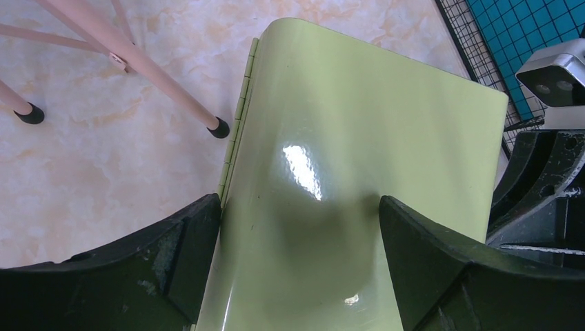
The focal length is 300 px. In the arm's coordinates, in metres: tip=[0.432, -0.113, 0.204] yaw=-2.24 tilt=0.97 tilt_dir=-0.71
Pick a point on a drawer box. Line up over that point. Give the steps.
Drawer box: pixel (345, 124)
Spot straight below the gripper: (297, 204)
Error right in the image ≈ 0.023 m
Error up in the image ≈ 0.039 m
Image right, in the arm's axes = (cos(yaw), sin(yaw)) = (cos(-2.24), sin(-2.24)) = (-0.620, -0.784)
Image up, in the arm's axes = (-sin(yaw), cos(yaw)) = (0.784, -0.620)
Move = error right × image right + error up × image up = 0.023 × (-0.620, -0.784) + 0.039 × (0.784, -0.620) = (0.016, -0.042) m
New position = tip + move = (0.432, -0.113) + (0.016, -0.042) = (0.448, -0.155) m
Length of the move = √(0.016² + (-0.042)²) = 0.045 m
Lined up to begin with (within 0.02 m)? 0.045 ≥ 0.02, so no
